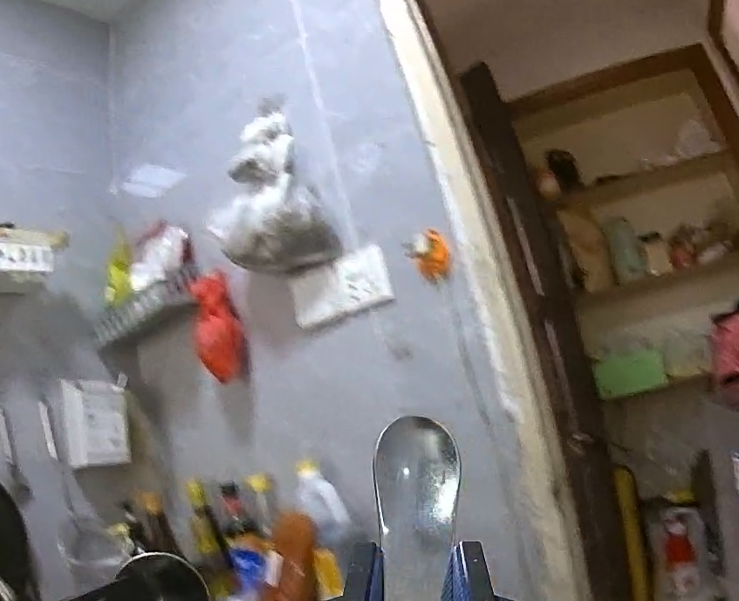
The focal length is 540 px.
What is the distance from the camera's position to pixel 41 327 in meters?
0.923

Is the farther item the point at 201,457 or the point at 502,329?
the point at 201,457

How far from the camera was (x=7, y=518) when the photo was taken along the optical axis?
0.684 meters

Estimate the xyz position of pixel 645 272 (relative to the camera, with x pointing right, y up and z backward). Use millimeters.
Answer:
(993, 142, -1782)

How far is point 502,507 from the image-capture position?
70.9 centimetres

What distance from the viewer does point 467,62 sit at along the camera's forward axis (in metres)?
2.068

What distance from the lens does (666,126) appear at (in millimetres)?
1827

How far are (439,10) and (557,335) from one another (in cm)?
133.8

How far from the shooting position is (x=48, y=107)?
1.075 m

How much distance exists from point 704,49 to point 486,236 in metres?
1.671

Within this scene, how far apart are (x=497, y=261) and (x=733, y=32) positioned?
1451 millimetres

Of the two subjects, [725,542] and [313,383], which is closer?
[313,383]

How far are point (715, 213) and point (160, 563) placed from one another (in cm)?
212.2

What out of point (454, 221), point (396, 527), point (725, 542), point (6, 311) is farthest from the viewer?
point (725, 542)

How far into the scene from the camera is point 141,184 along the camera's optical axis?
1.143m

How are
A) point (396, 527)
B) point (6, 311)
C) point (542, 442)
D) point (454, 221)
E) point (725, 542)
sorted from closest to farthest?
point (396, 527)
point (542, 442)
point (454, 221)
point (6, 311)
point (725, 542)

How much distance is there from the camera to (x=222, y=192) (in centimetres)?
100.7

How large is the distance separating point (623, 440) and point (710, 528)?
0.473 m

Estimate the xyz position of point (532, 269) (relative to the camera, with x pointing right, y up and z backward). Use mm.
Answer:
(465, 100, -1505)

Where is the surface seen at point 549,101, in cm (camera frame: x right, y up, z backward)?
(67.1, 80.5, -192.4)

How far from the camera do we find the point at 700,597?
122.5 centimetres

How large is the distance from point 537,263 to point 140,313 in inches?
42.37

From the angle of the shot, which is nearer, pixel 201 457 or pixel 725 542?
pixel 201 457
